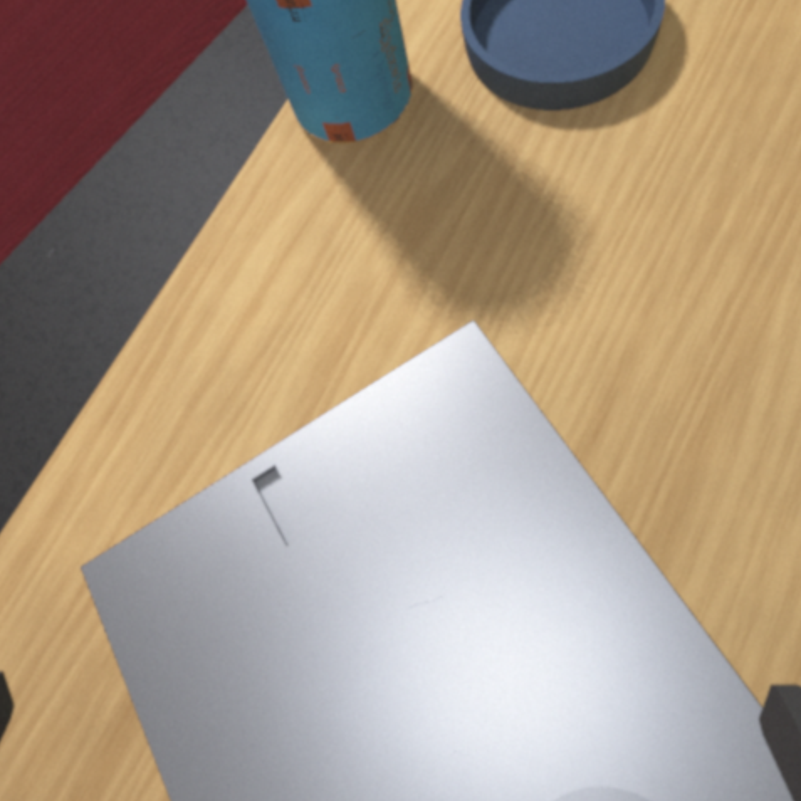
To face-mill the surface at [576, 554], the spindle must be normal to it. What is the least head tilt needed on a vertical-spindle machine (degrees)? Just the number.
0
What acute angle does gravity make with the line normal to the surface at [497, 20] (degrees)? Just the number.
0
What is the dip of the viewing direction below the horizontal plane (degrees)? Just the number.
69
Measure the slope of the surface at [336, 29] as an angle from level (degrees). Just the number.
90
